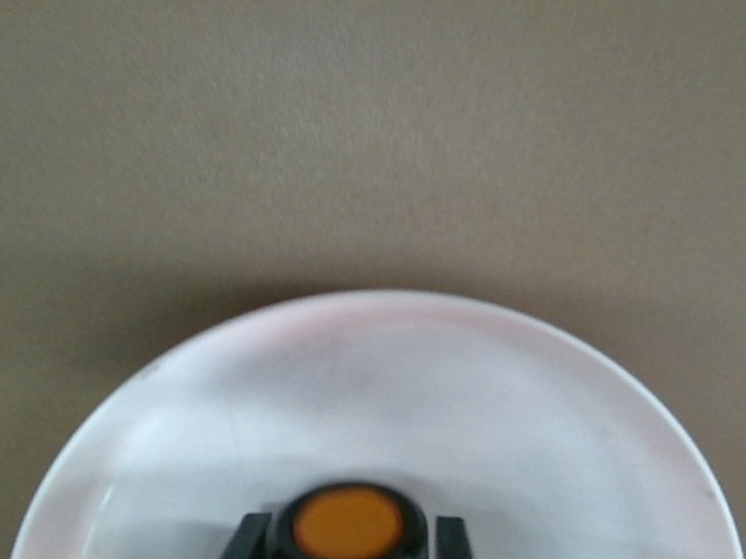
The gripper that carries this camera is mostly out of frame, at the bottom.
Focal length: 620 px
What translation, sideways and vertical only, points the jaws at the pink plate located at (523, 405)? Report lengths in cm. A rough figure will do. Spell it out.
Right four centimetres, up four centimetres.

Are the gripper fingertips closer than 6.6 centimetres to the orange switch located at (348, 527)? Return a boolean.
True

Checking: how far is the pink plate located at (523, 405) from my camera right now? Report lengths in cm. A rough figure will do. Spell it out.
Sixteen centimetres.

